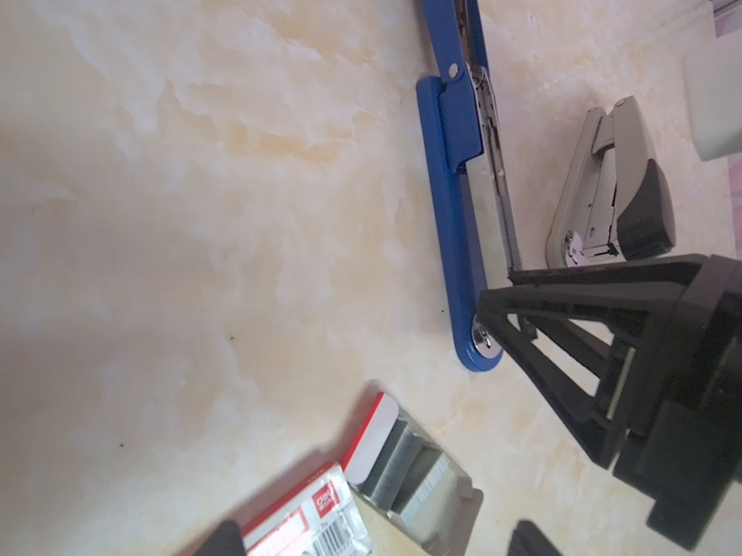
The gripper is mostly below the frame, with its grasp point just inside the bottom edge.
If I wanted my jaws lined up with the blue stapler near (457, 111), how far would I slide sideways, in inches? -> Something like 2 inches right.
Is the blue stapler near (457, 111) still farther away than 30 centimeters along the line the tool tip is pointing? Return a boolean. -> false
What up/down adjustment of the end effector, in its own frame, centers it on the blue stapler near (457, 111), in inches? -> You'd move 3 inches up.
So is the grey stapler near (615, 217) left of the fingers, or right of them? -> The grey stapler near (615, 217)? right.
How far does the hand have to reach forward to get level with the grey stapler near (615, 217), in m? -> Around 0.21 meters to go.
